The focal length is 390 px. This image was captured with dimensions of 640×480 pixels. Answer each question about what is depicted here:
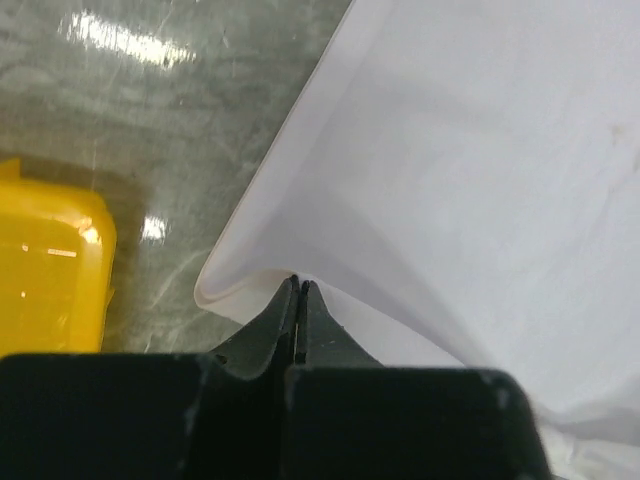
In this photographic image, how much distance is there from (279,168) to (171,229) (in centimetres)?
6.8

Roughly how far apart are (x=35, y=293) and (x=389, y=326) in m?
0.217

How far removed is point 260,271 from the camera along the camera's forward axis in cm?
23.7

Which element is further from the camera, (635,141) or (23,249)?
(635,141)

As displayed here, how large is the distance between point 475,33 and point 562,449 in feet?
1.289

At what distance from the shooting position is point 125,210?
205 mm

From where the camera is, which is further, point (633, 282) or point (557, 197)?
point (633, 282)

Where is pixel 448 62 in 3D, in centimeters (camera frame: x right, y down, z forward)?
(7.4, -10.3, 22.1)

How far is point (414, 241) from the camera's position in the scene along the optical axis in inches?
10.20

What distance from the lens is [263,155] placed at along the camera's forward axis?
0.213m

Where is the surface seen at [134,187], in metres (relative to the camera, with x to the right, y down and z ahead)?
(-0.096, -0.029, 0.202)

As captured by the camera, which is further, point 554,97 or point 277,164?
point 554,97

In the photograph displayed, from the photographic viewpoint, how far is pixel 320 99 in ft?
0.690

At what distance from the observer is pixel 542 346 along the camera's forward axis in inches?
12.97

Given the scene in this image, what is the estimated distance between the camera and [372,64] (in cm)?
21.1

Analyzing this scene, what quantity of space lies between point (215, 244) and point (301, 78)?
4.03 inches

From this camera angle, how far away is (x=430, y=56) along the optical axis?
0.713 feet

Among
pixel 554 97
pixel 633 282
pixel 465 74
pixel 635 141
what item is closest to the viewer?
pixel 465 74

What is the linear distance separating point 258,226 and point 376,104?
0.315 feet

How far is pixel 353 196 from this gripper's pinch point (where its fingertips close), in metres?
0.101

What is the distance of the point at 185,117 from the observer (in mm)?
196

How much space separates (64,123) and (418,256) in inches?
8.46

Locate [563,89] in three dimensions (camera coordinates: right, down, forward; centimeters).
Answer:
(15.6, -9.8, 24.7)

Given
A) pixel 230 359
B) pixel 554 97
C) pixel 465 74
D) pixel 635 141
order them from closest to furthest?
pixel 230 359 < pixel 465 74 < pixel 554 97 < pixel 635 141

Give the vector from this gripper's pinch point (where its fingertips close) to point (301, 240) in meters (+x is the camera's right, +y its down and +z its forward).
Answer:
(-0.004, -0.019, 0.088)

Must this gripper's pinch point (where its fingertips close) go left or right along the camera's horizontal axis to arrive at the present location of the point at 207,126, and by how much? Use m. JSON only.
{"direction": "left", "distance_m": 0.051}

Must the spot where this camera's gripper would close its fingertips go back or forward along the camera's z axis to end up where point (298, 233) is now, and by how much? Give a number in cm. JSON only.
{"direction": "forward", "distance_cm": 8.6}
